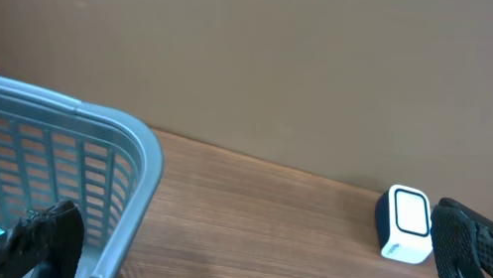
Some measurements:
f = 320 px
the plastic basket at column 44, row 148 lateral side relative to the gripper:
left
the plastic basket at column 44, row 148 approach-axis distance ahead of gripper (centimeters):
21.7
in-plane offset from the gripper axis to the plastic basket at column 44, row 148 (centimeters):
23.8 to the left and 12.3 down
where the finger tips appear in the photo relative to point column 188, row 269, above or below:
above
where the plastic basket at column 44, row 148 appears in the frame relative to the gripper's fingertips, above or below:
above
